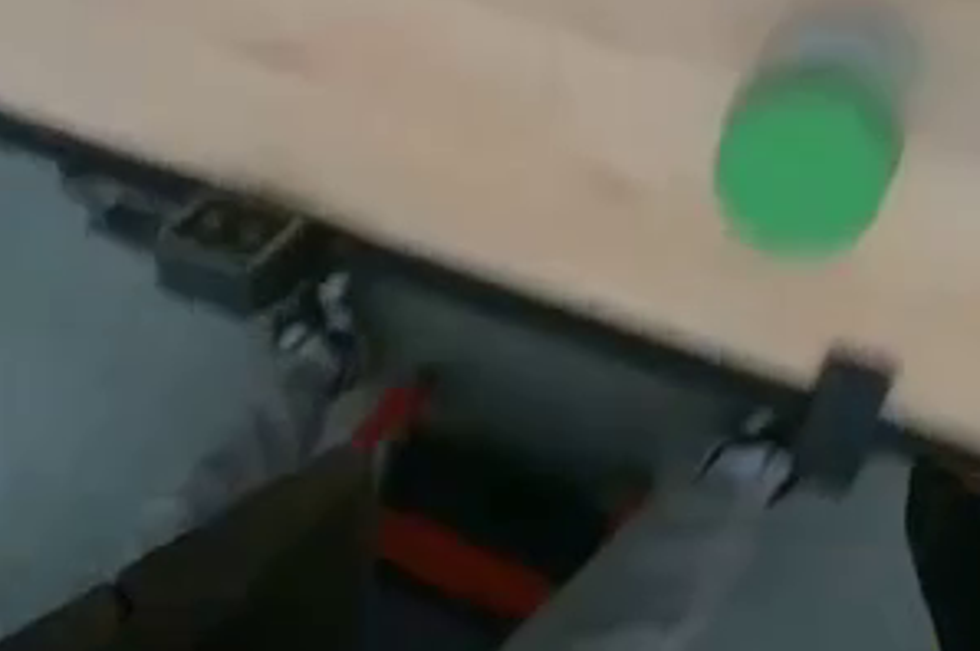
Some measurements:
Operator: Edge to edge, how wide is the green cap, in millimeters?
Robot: 46 millimeters
